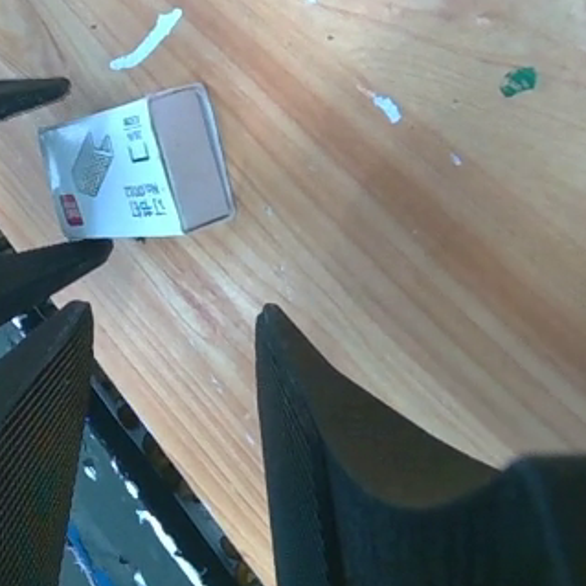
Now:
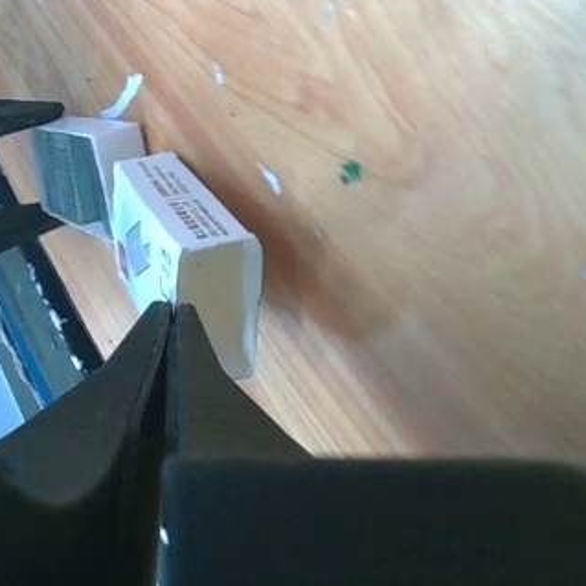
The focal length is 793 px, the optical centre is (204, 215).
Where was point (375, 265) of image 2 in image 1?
[549, 186]
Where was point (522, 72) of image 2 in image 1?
out of view
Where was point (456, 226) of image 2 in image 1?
out of view
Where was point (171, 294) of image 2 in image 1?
moved
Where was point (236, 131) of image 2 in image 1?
[333, 56]
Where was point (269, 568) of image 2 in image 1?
on the gripper
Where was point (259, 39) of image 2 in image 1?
out of view
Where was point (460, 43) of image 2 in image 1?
out of view
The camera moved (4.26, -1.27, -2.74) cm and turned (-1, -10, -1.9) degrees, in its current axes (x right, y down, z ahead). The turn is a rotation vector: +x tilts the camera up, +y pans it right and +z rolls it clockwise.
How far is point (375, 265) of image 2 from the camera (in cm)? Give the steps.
Same point in image 1: (549, 186)
Lens distortion: small
Without the rotation = (549, 186) rotated by (1, 10, 1.9) degrees = (731, 184)
Disparity in x = 731 - 375 = 356 px
Pixels from centre = 731 - 204 = 527 px
Depth = (focal length · move right - pixels from centre · move ahead) / disparity = (793 · 4.26 - 527 · (-2.74)) / 356 = (3378.18 - (-1443.98)) / 356 = 4822.16 / 356 = 13.5 cm
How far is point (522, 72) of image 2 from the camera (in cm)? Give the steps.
Same point in image 1: out of view, so can't triangulate
Depth by eye ≈ 9.9 cm
